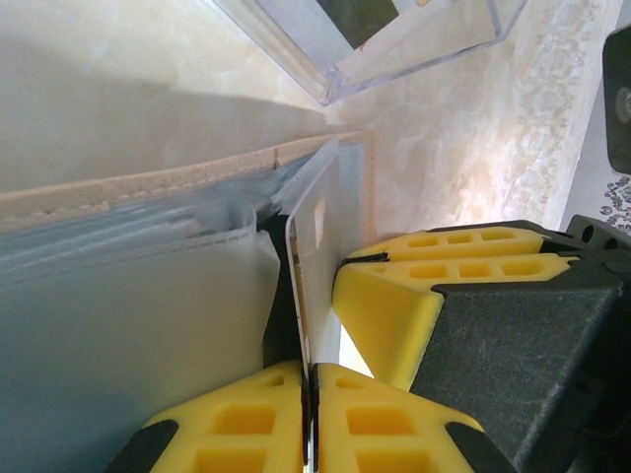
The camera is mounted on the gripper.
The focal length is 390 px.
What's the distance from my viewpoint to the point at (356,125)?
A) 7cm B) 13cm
B) 13cm
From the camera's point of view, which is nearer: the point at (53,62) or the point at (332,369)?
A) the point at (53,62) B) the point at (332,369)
A) the point at (53,62)
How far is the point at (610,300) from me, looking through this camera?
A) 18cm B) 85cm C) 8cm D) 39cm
C) 8cm
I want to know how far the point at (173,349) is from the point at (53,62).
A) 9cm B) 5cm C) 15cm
B) 5cm
